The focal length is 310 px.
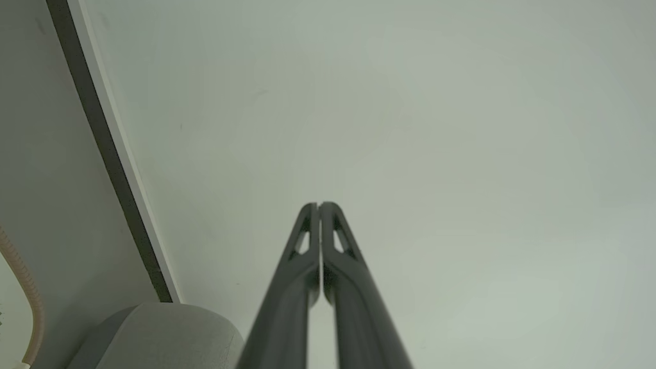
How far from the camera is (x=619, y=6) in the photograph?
52.5cm

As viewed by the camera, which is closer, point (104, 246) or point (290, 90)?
point (290, 90)

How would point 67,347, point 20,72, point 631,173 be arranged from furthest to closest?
point 631,173
point 67,347
point 20,72

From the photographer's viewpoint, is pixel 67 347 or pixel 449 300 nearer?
pixel 67 347

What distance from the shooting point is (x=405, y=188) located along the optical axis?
721mm

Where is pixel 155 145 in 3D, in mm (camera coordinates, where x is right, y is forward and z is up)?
(-375, 660, 84)

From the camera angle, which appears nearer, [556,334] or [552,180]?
[552,180]

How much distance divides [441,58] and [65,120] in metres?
0.72

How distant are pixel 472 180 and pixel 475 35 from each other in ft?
0.99

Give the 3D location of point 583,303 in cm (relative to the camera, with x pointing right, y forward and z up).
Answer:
(75.1, 91.5, -35.0)

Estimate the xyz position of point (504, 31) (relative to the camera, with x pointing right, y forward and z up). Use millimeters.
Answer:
(310, 552, 268)

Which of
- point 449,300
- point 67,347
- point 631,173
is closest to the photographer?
point 67,347

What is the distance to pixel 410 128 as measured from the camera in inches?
25.38

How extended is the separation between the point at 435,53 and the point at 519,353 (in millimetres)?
1046

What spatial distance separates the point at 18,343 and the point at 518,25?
887 mm

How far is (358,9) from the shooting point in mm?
532

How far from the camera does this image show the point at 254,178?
2.310ft

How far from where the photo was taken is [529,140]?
658 millimetres

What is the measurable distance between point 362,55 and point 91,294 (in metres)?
0.75

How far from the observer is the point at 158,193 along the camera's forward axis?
725 millimetres

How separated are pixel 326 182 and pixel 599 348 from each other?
1.12 m

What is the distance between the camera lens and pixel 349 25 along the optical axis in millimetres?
545

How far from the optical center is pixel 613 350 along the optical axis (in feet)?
3.44
